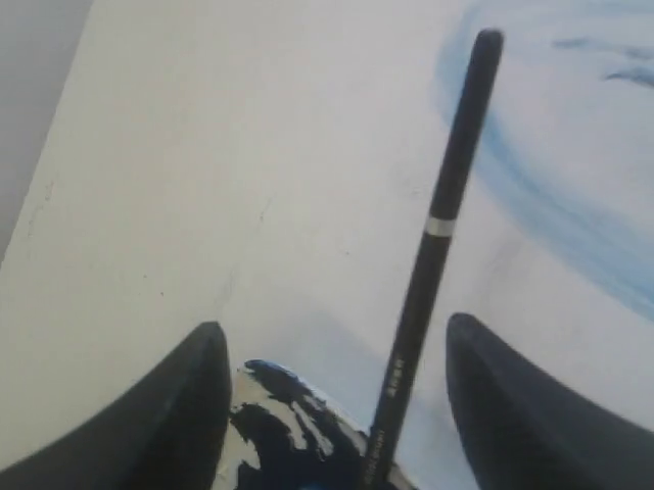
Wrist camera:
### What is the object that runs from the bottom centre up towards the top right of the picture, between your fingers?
A slim black pen-like stick with a silver band

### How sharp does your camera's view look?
The view is rather soft, with your gripper fingers and the upper right of the picture looking blurry.

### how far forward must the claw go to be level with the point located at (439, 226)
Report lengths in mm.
82

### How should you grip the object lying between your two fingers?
Close gently across its narrow width near the middle so it doesn't roll or tip.

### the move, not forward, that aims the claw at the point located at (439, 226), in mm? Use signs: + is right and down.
(46, -2)

